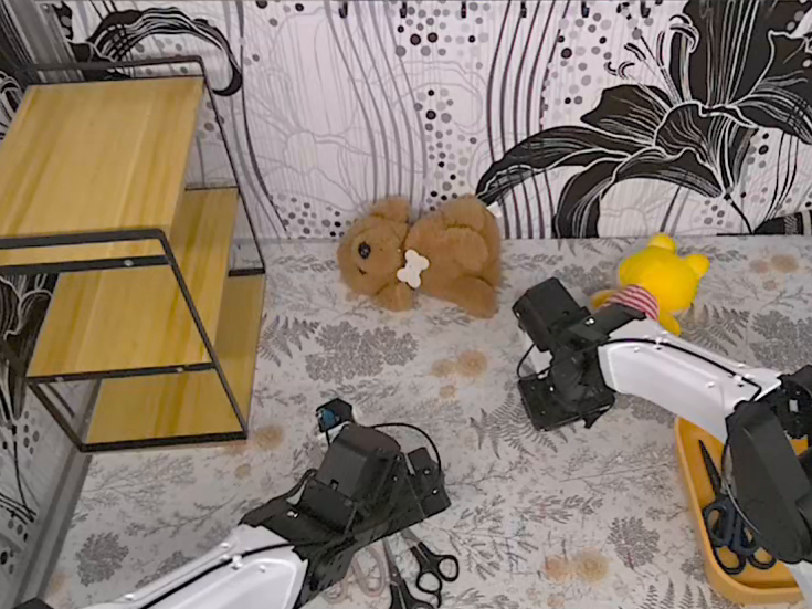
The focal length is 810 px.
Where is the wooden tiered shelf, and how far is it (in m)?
(123, 188), 0.808 m
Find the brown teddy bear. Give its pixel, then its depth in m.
(451, 259), 1.080 m
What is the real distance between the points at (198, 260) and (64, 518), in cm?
35.2
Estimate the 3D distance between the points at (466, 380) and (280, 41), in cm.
49.7
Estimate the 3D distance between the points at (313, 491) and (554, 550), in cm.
34.5
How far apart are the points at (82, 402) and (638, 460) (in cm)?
74.5
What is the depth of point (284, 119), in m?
1.103
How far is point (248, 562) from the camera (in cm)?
58.2
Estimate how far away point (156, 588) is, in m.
0.522
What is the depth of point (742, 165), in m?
1.174
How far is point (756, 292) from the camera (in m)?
1.173
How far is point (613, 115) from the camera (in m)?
1.108
